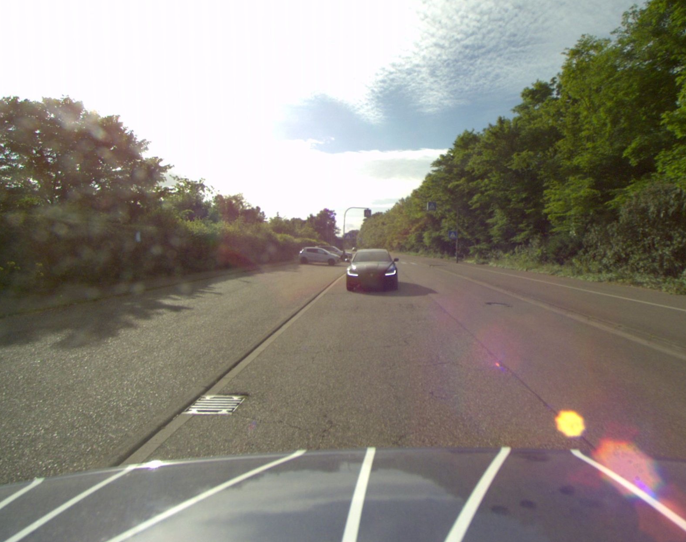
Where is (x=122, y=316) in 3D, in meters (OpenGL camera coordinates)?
(-5.01, -1.01, -9.64)

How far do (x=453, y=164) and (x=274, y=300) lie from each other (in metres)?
31.9

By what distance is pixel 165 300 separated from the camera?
1227 cm

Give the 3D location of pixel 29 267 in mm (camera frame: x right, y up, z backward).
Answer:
(-8178, 134, -11151)

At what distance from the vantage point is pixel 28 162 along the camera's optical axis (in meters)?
20.5

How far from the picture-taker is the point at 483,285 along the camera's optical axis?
1871 cm

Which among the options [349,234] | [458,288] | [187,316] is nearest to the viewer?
[187,316]

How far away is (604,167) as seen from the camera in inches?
757

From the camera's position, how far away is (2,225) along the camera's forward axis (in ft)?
33.4

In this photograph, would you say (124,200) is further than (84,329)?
Yes

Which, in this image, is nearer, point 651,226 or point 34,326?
point 34,326

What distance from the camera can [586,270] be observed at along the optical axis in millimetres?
16862

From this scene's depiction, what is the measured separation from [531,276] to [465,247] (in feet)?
81.0

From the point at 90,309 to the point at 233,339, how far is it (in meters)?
5.05

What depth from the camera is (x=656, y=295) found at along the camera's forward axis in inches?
502

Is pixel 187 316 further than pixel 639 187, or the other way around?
pixel 639 187

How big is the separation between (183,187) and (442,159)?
79.3 feet

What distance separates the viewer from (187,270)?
19.0m

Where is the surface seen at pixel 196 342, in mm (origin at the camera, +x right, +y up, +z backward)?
(-2562, -1258, -7380)

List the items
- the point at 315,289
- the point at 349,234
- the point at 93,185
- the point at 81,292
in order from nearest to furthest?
the point at 81,292 → the point at 315,289 → the point at 93,185 → the point at 349,234

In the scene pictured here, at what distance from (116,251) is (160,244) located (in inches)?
120

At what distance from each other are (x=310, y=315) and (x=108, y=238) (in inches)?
324

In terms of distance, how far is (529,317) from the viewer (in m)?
10.7
